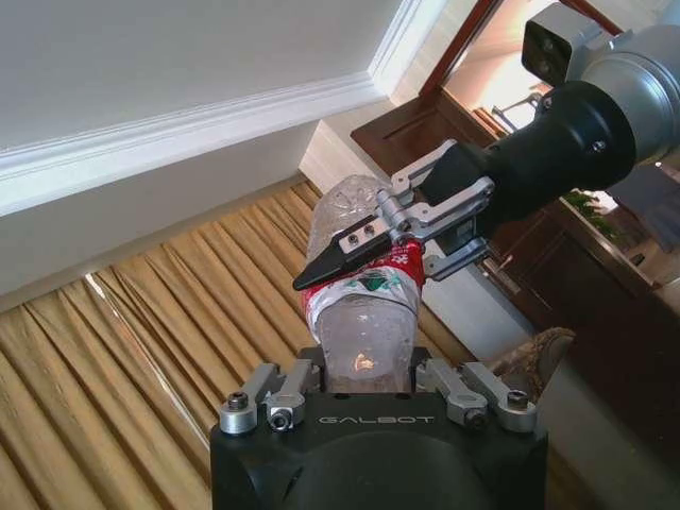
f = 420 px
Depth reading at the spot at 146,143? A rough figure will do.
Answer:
1.9 meters
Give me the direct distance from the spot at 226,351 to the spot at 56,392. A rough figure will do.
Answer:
0.8 meters
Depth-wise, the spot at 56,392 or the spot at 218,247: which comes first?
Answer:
the spot at 56,392
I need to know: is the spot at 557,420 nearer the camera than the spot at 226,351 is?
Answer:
yep
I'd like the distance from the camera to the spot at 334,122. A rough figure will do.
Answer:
2.6 meters
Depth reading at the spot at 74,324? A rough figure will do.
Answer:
2.1 meters
